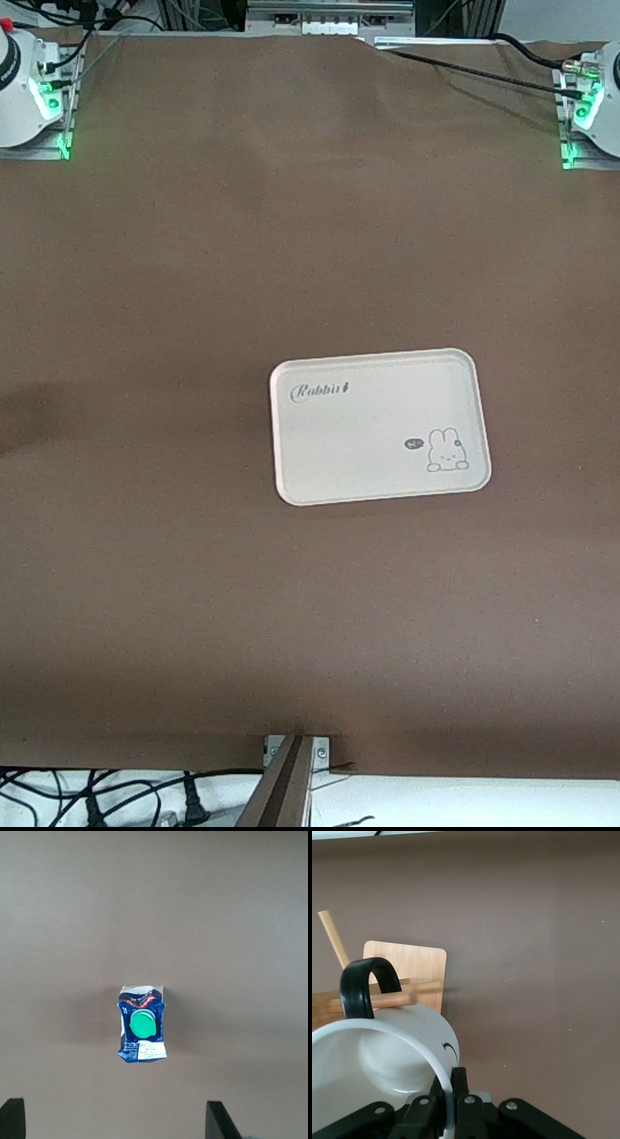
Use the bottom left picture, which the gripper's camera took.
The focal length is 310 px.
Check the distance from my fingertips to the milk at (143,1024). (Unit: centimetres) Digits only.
22.8

